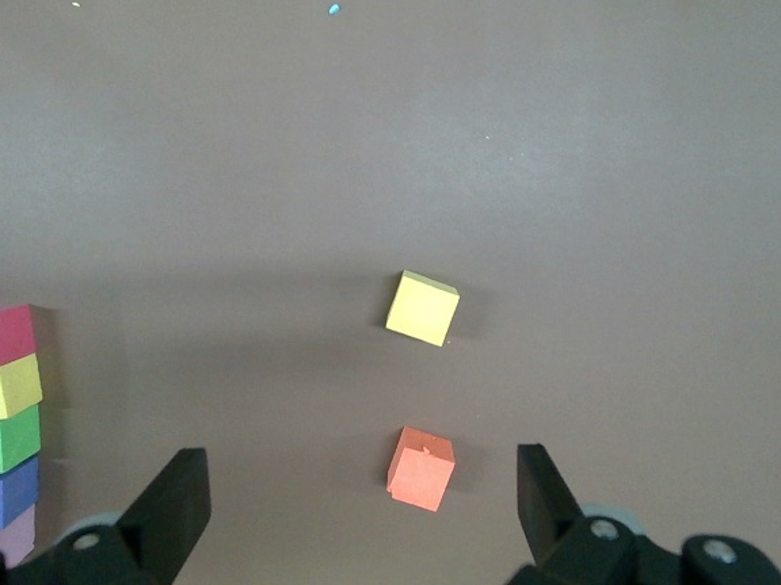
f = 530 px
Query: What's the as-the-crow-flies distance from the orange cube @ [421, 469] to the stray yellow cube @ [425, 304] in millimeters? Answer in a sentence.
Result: Measured point to point, the orange cube @ [421, 469] and the stray yellow cube @ [425, 304] are 184 millimeters apart.
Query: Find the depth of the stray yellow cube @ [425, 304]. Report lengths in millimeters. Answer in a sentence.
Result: The stray yellow cube @ [425, 304] is at a depth of 552 millimeters.
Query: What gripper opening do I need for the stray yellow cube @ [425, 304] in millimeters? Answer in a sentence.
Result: The stray yellow cube @ [425, 304] is roughly 63 millimeters across.
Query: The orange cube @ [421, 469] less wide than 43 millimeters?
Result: no
